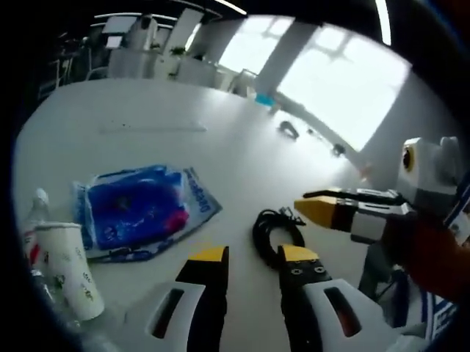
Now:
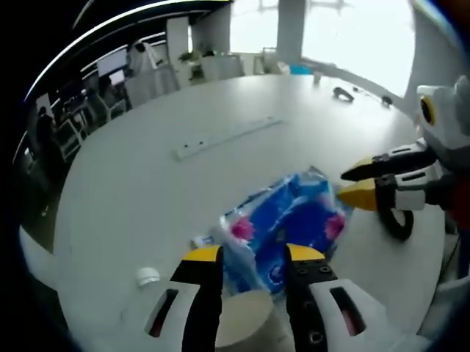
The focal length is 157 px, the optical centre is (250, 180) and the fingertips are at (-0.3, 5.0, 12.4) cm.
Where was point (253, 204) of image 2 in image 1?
[120, 175]
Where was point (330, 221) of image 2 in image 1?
[176, 214]
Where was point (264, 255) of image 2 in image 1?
[104, 214]
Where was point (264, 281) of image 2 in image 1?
[96, 235]
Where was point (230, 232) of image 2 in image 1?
[91, 189]
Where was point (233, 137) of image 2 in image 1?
[154, 128]
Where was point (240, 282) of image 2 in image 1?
[84, 228]
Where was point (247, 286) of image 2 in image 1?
[85, 232]
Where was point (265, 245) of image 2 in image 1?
[107, 204]
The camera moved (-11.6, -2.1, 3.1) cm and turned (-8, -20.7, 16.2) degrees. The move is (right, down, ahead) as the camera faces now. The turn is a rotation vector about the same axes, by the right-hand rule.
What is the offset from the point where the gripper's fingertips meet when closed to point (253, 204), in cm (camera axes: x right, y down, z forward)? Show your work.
Match in image 1: (120, 175)
Lens distortion: too large to triangulate
Depth ≈ 19.4 cm
Right of the camera = (x − centre x) × depth ÷ focal length = (253 − 250) × 19.4 ÷ 157 = 0.4 cm
Down from the camera = (y − centre y) × depth ÷ focal length = (204 − 180) × 19.4 ÷ 157 = 3.0 cm
Offset = (right, down, depth) − fingertips = (0.4, 3.0, 19.4) − (-0.3, 5.0, 12.4) = (0.7, -2.0, 7.0) cm
Between the fingers? no
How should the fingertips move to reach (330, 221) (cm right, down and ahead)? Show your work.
Match in image 1: (176, 214)
Lens distortion: too large to triangulate
Depth ≈ 17.4 cm
Right of the camera ≈ 10.2 cm
Down from the camera ≈ 5.3 cm
Offset = (right, down, depth) − fingertips = (10.2, 5.3, 17.4) − (-0.3, 5.0, 12.4) = (10.5, 0.3, 5.0) cm
Between the fingers? no
